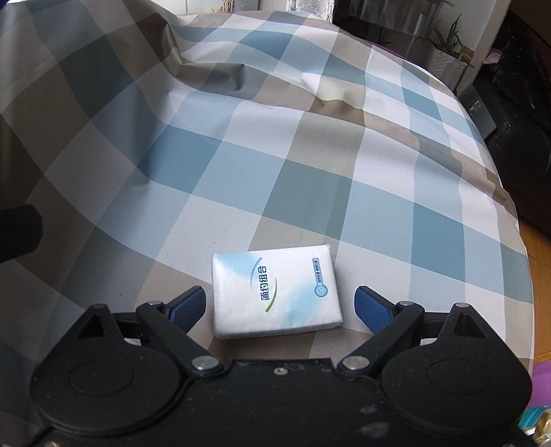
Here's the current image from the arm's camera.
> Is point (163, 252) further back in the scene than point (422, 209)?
Nope
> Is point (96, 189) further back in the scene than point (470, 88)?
Nope
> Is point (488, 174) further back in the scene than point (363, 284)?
Yep
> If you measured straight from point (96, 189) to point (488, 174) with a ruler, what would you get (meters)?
Approximately 0.426 metres
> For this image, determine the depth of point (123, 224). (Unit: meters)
Approximately 0.174 metres
